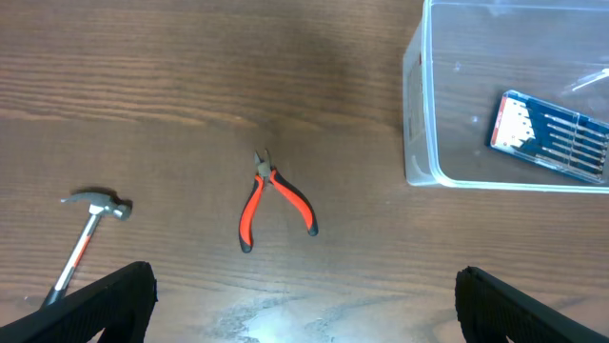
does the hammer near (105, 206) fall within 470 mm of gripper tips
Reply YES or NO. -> YES.
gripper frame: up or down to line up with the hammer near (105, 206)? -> Down.
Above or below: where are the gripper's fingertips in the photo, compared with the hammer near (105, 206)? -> Below.
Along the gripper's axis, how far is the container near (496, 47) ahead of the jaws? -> Roughly 33.0 cm.
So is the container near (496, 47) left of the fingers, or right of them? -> Right.
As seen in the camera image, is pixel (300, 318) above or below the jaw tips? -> Below.
